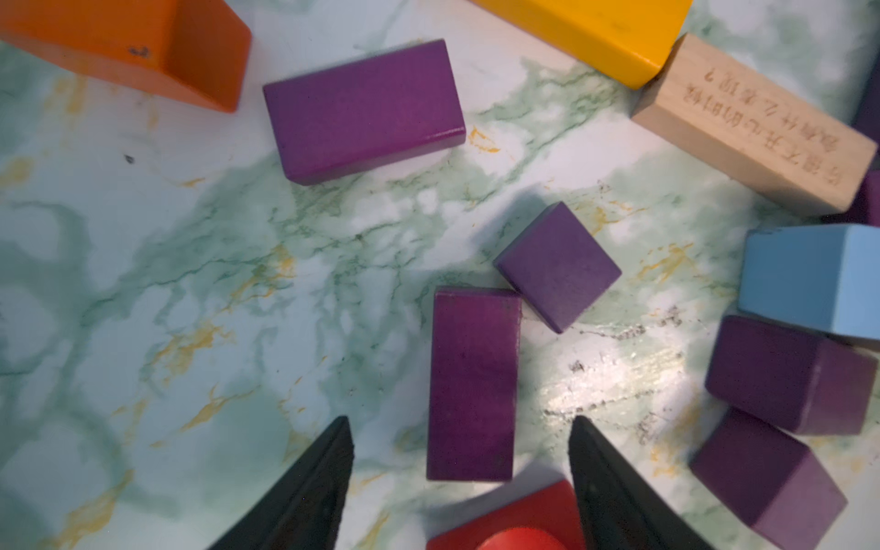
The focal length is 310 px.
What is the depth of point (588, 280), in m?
0.103
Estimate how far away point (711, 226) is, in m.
0.118
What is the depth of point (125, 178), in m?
0.110
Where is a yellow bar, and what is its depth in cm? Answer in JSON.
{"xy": [595, 29], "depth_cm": 10.1}
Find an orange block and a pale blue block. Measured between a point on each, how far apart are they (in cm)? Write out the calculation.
Orange block: pixel (142, 43), depth ≈ 8.0 cm
Pale blue block: pixel (810, 281), depth ≈ 9.6 cm
Offset across the image ≈ 20.1 cm
Depth offset = 9.6 − 8.0 = 1.6 cm
Total distance = √(offset across the image² + depth offset²) = √(20.1² + 1.6²) = 20.2 cm
